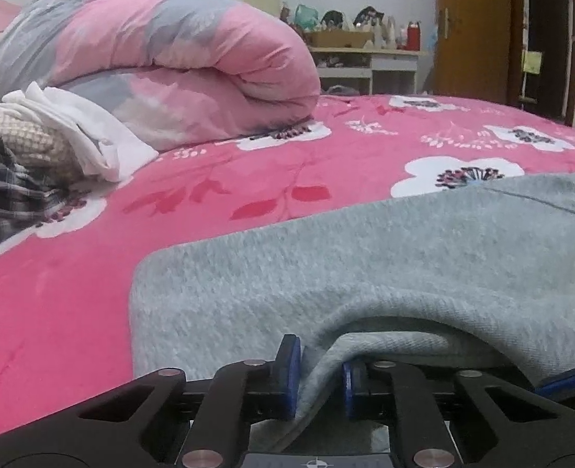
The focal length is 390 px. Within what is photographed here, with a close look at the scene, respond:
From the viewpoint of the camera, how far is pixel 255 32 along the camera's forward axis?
2.114ft

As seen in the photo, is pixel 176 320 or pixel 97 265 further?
pixel 97 265

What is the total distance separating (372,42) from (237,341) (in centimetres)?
225.7

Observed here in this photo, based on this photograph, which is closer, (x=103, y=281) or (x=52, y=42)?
(x=103, y=281)

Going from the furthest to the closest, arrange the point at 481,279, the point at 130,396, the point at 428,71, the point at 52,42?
the point at 428,71, the point at 52,42, the point at 481,279, the point at 130,396

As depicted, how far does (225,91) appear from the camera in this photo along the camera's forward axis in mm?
710

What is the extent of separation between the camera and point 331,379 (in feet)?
0.427

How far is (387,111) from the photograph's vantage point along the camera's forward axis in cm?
92.9

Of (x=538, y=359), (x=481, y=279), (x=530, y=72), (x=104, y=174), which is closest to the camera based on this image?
(x=538, y=359)

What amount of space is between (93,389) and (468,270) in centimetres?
25.9

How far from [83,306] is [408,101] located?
1.142 metres

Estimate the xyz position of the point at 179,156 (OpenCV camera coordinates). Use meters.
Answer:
(-0.189, -0.134, 0.659)

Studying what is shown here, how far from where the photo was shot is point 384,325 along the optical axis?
145 millimetres

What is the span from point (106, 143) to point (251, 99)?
326 mm

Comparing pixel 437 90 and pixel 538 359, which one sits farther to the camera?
pixel 437 90

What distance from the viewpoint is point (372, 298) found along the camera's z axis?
0.149 meters

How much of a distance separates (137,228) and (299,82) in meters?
0.469

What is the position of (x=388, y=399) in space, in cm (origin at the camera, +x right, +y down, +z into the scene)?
(2.5, 4.1, 9.0)

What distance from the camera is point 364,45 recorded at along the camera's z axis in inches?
80.23

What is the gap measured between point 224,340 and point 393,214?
0.191m

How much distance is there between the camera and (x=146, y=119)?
0.669 metres

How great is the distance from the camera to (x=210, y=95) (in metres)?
0.700

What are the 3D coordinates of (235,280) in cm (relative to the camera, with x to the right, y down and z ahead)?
(-3.4, 3.0, 25.4)
